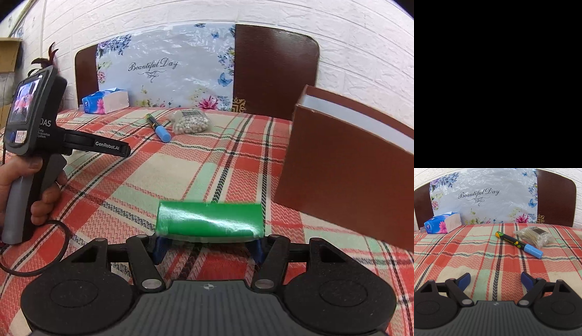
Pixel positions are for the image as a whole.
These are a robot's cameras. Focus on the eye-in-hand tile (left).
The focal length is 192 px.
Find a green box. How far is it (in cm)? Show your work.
Pixel: (209, 220)
Edges: (156, 221), (263, 223)
Apparent size = √((263 - 156)² + (223 - 221)²) = 107 px
True size ≈ 5.7 cm
Distance from the camera = focal length × true size / apparent size = 192 × 5.7 / 107 = 10.2 cm
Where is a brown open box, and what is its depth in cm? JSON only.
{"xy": [344, 165], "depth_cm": 13.5}
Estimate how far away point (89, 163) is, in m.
0.254
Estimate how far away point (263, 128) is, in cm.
37.0
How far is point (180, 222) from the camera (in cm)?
9.7
